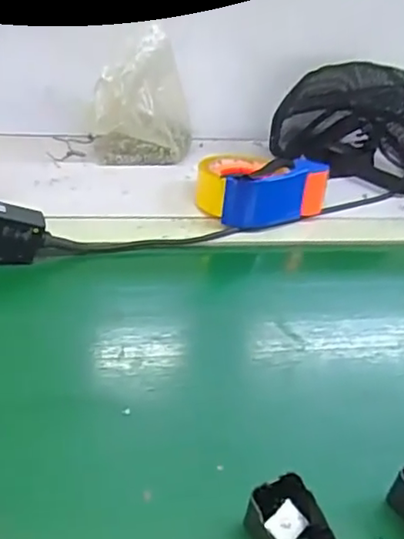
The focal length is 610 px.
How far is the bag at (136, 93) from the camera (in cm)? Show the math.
Endpoints: (145, 22), (145, 165)
Physical size ≈ 19.3 cm
Size in the image = 165 - 22 = 143 px
Distance = focal length · physical size / size in the image = 610 · 19.3 / 143 = 82.3 cm
